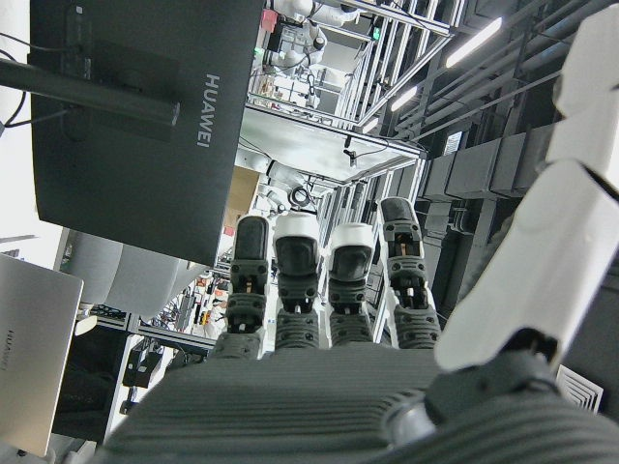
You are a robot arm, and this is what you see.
The estimated depth of point column 135, row 68 from the camera is 64.3 centimetres.
The range from the camera to point column 556, row 410 is 7.3 centimetres.
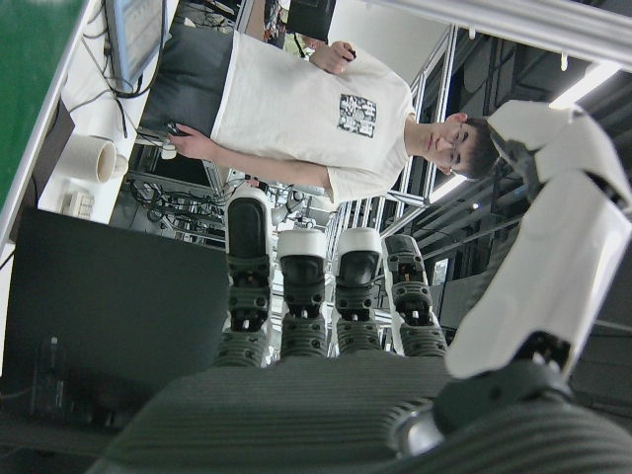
The estimated depth of the operator seen at column 307, row 114 from the camera is 151.5 centimetres.
The range from the camera to point column 54, row 198 is 88.9 centimetres.
